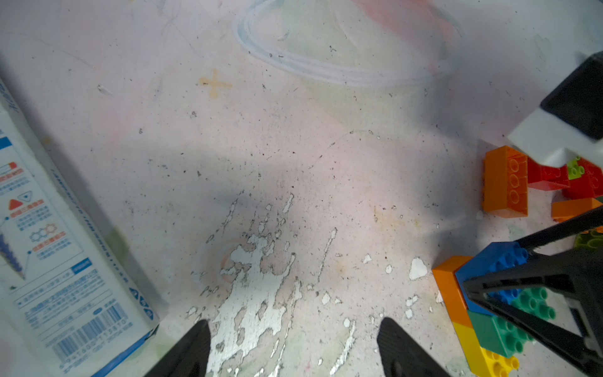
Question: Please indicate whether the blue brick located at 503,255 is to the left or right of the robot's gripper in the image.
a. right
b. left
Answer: a

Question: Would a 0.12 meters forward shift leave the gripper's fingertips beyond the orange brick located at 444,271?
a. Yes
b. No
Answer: a

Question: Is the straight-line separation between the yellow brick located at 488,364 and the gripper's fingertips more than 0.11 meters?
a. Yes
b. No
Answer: a

